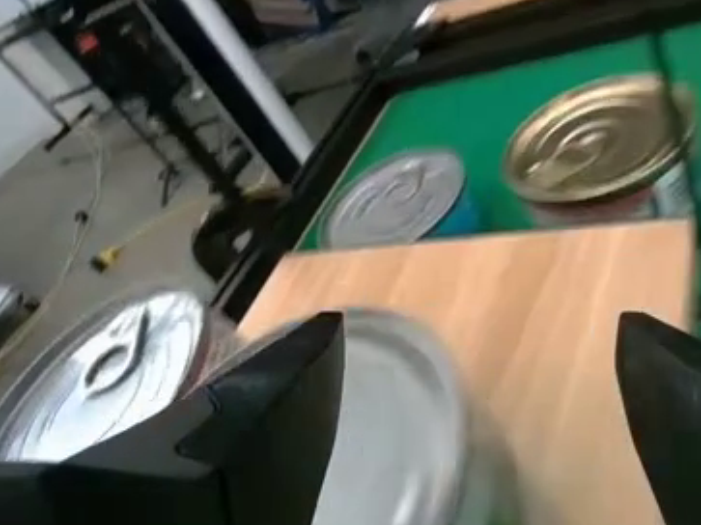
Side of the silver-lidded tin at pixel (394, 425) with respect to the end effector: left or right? Left
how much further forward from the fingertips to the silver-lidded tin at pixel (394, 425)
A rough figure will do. Around 7 mm
